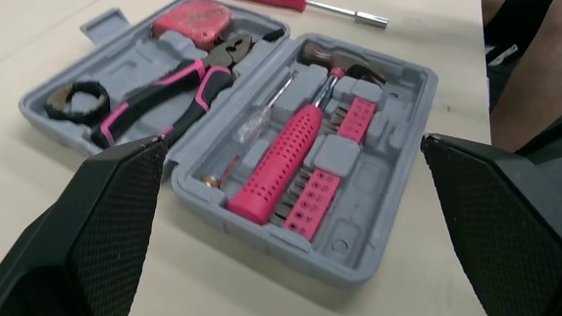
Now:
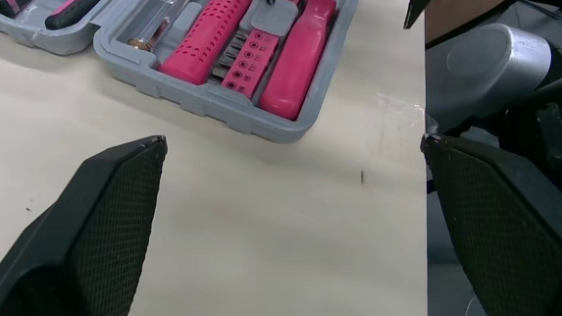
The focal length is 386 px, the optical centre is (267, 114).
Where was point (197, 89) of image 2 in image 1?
[260, 230]
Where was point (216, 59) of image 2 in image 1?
[280, 198]
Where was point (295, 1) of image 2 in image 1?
[357, 140]
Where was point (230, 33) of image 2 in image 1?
[295, 172]
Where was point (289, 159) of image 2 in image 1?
[350, 310]
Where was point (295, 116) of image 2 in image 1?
[356, 263]
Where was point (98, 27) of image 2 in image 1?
[176, 164]
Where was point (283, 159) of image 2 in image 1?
[344, 310]
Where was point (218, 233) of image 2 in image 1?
out of view
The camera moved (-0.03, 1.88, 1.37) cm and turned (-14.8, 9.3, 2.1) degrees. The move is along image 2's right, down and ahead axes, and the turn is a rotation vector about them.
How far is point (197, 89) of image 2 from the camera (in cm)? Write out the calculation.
Match in image 1: (260, 230)
Lens distortion: small
Corrected for the turn = (260, 230) rotated by (14.8, -9.3, -2.1) degrees = (200, 129)
Disparity in y = 129 - 89 = 40 px
Pixels from centre = 129 - 114 = 15 px
Depth = (focal length · move down - pixels from centre · move ahead) / disparity = (386 · 1.88 - 15 · 1.37) / 40 = (725.68 - 20.55) / 40 = 705.13 / 40 = 17.6 cm
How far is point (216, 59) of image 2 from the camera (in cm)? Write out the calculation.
Match in image 1: (280, 198)
Lens distortion: small
Corrected for the turn = (280, 198) rotated by (14.8, -9.3, -2.1) degrees = (218, 98)
Disparity in y = 98 - 59 = 39 px
Pixels from centre = 98 - 114 = -16 px
Depth = (focal length · move down - pixels from centre · move ahead) / disparity = (386 · 1.88 - (-16) · 1.37) / 39 = (725.68 - (-21.92)) / 39 = 747.6 / 39 = 19.2 cm
